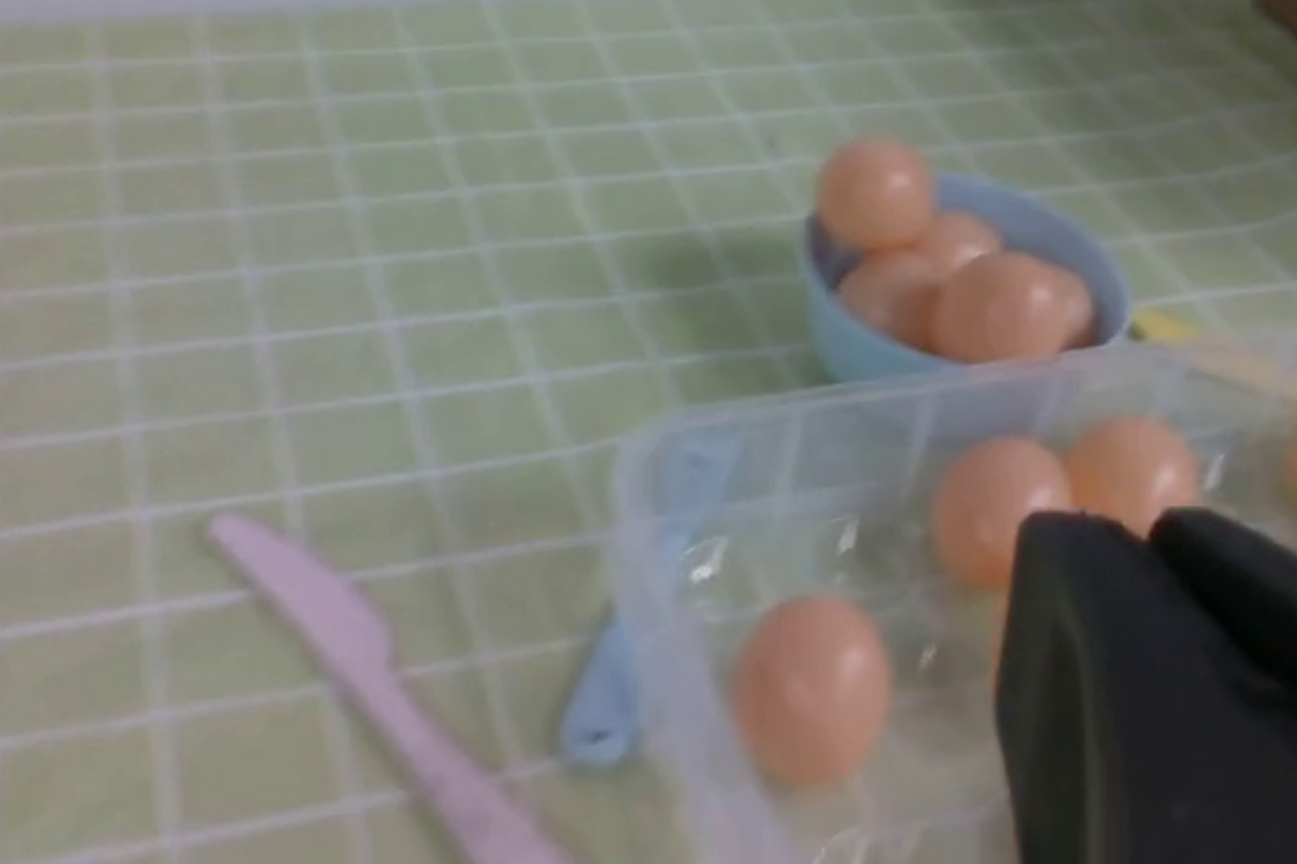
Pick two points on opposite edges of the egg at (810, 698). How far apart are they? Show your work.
Physical span ≈ 5.3 cm
Endpoints: (810, 596), (810, 787)
Span in the image = 787 - 596 = 191 px
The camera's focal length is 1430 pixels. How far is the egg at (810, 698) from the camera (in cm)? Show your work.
Depth = focal length * physical span / span in the image = 1430 * 5.3 / 191 = 39.7 cm
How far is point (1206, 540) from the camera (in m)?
0.106
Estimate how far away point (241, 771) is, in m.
0.417
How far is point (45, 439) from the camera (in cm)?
51.3
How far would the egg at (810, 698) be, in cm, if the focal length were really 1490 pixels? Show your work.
Depth = focal length * physical span / span in the image = 1490 * 5.3 / 191 = 41.3 cm
